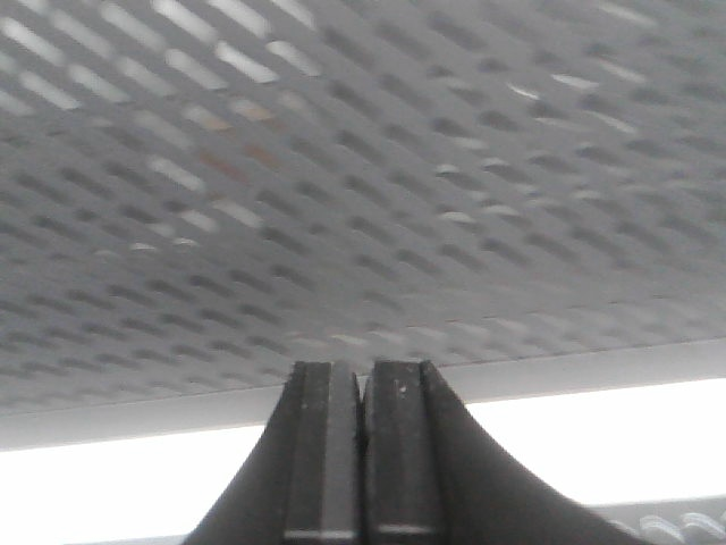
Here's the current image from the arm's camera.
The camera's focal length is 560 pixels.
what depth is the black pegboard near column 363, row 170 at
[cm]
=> The camera is 18.9 cm from the black pegboard near column 363, row 170.
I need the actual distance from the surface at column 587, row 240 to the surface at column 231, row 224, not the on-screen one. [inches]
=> They're about 5.0 in apart.
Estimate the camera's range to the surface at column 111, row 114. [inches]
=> The depth is 7.1 in.
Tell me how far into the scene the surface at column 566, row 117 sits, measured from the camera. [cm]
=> 17.5 cm or so.
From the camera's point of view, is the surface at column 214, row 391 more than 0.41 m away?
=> No.
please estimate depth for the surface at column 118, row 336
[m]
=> Estimated at 0.237 m.
